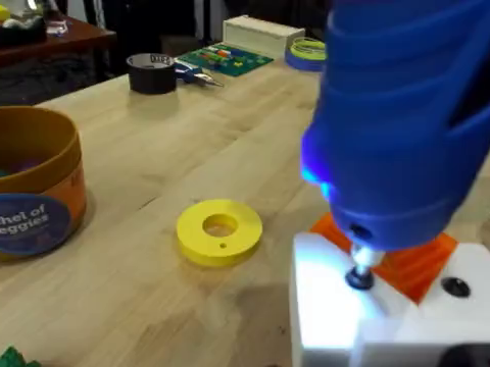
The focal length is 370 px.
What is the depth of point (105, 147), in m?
0.521
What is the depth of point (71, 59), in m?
3.300
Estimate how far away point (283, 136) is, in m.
0.595
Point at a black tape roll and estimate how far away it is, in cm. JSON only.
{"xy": [151, 72], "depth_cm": 65.2}
